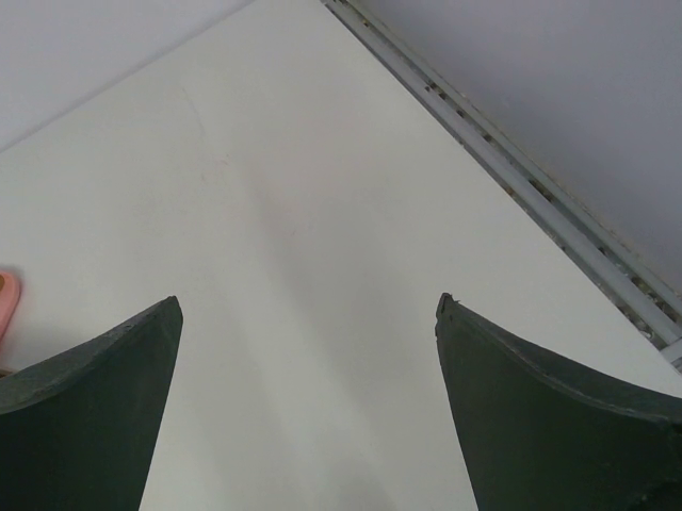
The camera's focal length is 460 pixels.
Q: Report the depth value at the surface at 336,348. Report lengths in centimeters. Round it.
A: 39
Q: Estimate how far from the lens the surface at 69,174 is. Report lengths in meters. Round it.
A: 0.57
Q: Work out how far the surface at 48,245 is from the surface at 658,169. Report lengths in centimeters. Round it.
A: 61
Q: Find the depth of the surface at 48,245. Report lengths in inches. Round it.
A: 21
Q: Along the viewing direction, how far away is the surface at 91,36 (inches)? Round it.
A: 23
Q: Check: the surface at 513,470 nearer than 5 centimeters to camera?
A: no
